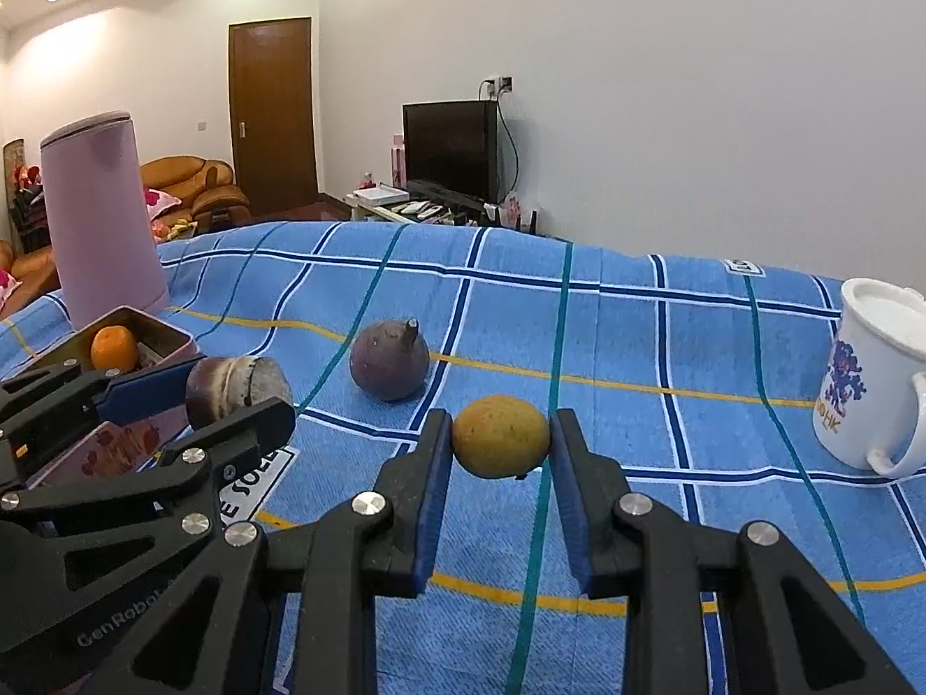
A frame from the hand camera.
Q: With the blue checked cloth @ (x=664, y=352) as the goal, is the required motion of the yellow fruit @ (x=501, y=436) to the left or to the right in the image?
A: right
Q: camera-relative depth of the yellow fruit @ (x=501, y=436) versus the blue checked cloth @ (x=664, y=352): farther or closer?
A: closer
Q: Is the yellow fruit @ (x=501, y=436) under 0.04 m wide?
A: yep
